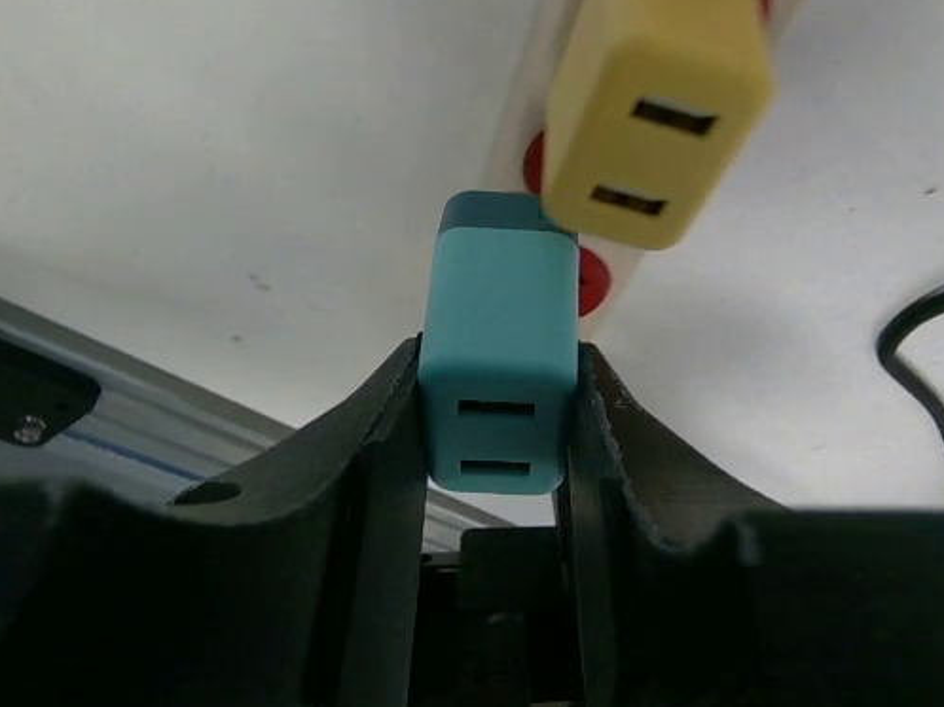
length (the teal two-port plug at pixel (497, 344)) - 0.055m
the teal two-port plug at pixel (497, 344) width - 0.025m
